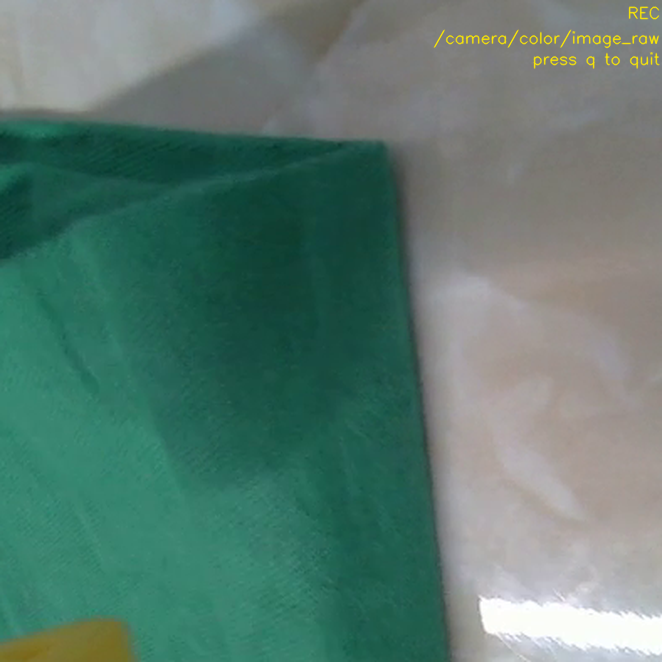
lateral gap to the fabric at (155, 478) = Left by 57 mm.
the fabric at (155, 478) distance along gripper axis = 50 mm.
